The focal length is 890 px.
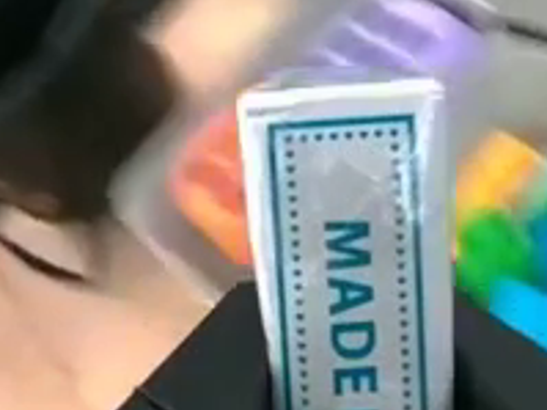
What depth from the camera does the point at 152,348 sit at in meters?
0.537

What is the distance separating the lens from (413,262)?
8.2 cm

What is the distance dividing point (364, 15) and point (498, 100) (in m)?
0.087

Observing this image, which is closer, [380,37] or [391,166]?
[391,166]

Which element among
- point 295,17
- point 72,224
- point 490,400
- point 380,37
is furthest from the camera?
point 72,224

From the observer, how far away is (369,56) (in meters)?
0.441

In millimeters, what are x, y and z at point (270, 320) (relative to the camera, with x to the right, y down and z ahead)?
(0, 11, 83)

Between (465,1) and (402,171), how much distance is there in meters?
0.365

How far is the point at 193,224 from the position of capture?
0.451m

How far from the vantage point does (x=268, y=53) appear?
0.502 metres

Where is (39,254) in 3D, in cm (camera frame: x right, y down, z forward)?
(-17.0, 3.6, 64.6)

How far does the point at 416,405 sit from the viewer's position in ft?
0.274

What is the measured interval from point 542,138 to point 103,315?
11.84 inches

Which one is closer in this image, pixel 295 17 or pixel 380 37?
pixel 380 37

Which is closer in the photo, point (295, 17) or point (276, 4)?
point (295, 17)

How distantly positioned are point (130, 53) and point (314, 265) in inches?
19.93

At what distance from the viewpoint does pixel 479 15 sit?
41.8 centimetres

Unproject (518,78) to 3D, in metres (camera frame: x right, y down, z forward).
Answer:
(0.112, -0.058, 0.407)

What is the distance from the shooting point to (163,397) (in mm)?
75

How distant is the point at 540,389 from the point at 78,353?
522 mm

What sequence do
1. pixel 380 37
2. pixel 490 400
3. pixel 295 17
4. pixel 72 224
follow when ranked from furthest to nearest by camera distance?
pixel 72 224 > pixel 295 17 > pixel 380 37 > pixel 490 400

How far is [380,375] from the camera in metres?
0.083
